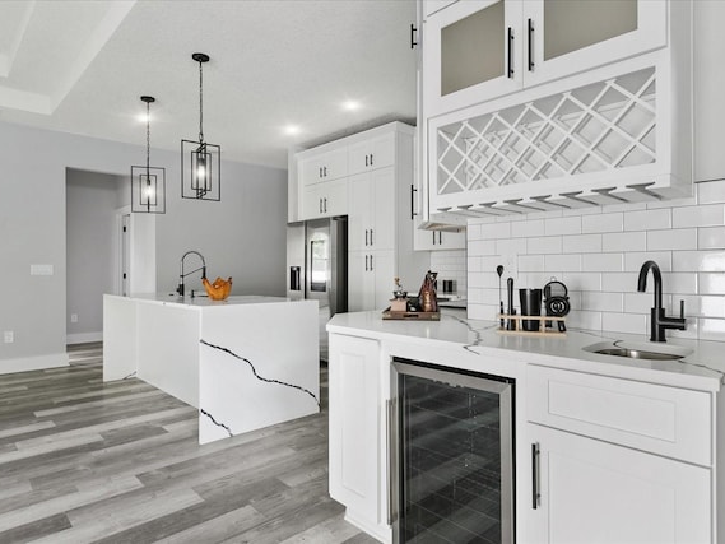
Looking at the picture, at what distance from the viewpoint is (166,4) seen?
2.68 meters

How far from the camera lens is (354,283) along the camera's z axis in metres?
5.12

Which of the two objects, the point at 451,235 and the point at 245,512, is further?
the point at 451,235

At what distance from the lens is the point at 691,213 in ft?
5.30

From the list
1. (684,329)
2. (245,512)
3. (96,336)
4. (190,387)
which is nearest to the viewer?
(684,329)

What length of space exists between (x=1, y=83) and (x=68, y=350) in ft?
11.5

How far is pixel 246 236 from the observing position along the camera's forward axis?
6759 millimetres

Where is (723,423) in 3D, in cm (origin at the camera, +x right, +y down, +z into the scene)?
(86, 36, 110)

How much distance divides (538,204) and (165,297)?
3.18 m

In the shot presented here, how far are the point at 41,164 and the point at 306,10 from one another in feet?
13.3

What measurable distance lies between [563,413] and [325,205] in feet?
14.9

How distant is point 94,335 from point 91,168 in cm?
297

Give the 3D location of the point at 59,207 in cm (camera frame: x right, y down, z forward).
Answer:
(-350, -75, 523)

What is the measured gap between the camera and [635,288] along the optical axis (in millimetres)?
1745

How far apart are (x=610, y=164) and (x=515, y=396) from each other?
2.69 feet

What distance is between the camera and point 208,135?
532 centimetres

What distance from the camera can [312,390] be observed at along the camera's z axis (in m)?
3.56

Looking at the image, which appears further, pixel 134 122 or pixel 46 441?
pixel 134 122

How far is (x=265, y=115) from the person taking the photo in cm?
463

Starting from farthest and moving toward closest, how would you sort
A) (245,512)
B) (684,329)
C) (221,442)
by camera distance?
(221,442) > (245,512) > (684,329)

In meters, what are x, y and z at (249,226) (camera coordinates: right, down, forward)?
(-1.69, -0.68, 6.78)

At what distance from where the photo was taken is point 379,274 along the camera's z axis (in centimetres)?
488
